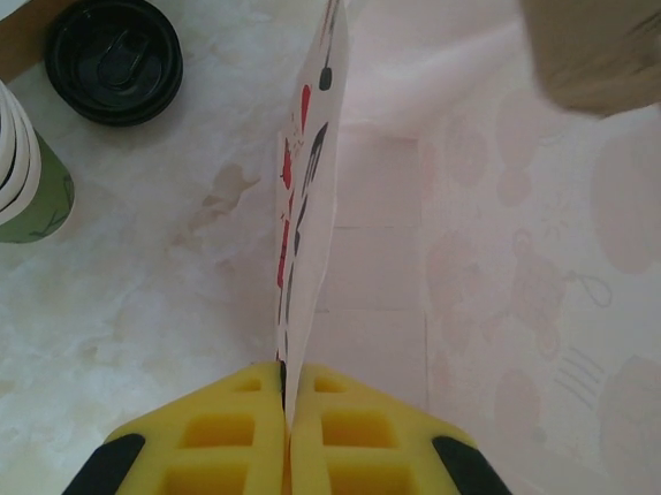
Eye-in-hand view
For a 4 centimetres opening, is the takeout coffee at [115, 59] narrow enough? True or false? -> false
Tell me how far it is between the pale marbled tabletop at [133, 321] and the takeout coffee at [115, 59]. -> 18.7 centimetres
